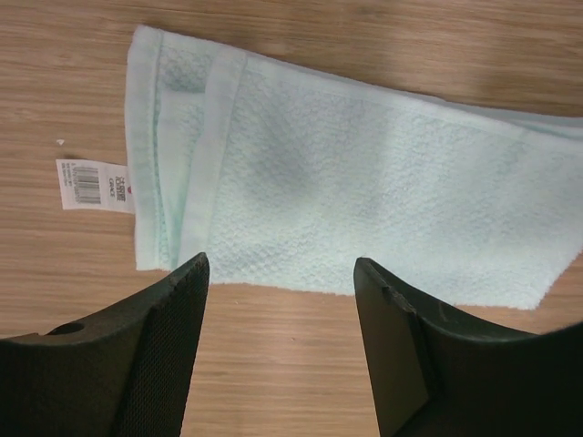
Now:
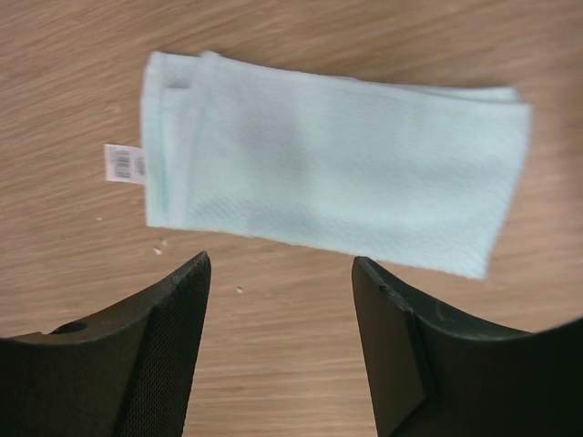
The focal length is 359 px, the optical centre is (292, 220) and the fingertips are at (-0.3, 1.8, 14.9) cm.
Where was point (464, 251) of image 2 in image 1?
[524, 290]
